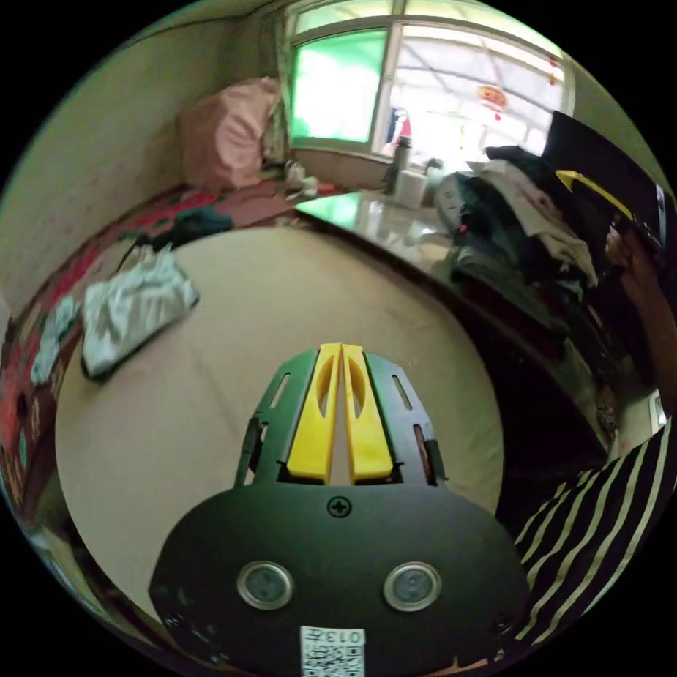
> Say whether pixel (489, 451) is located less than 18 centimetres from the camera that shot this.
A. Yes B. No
B. No
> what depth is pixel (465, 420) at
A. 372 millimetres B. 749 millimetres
A. 372 millimetres
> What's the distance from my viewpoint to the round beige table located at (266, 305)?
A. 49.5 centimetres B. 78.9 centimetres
A. 49.5 centimetres
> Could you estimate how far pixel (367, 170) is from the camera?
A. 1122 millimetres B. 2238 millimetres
A. 1122 millimetres
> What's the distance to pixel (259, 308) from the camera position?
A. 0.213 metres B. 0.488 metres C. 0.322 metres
B. 0.488 metres
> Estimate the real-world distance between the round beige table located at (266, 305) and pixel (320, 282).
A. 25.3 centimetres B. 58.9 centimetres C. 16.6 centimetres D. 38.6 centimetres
C. 16.6 centimetres
